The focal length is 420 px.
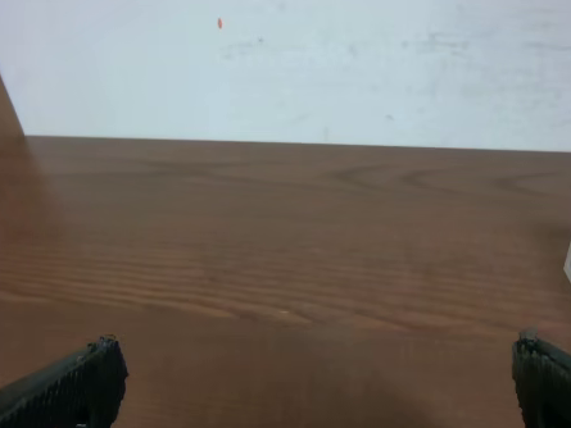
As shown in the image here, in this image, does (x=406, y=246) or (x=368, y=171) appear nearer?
(x=406, y=246)

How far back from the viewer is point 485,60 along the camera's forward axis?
1.678 ft

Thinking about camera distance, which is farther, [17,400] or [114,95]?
[114,95]

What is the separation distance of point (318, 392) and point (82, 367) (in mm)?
218

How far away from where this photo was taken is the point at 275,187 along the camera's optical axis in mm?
514

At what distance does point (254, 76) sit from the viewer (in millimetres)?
581

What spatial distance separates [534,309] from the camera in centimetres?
32.1

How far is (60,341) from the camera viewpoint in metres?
0.325

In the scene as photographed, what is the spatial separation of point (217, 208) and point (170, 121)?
233 mm

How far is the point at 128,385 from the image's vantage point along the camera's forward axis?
28.9cm

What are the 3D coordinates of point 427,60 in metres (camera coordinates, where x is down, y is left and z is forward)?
(-0.198, -0.184, 0.525)

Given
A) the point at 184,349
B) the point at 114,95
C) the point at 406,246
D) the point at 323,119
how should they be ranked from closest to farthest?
the point at 184,349 < the point at 406,246 < the point at 323,119 < the point at 114,95

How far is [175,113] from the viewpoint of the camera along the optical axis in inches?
24.99

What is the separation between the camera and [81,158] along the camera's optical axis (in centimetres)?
61.7

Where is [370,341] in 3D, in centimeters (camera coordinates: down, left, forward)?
(9.5, -6.3, 30.6)

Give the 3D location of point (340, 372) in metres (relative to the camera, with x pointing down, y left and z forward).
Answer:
(0.109, -0.038, 0.285)

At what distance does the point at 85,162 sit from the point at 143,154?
0.255 feet

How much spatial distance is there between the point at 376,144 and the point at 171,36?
0.320m

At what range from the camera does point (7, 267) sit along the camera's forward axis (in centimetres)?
40.8

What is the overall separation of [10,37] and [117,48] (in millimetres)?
160

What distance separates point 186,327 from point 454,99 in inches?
17.52

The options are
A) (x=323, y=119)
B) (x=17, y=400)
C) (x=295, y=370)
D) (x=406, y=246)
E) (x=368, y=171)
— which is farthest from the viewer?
(x=323, y=119)

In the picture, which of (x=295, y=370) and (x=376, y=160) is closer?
(x=295, y=370)
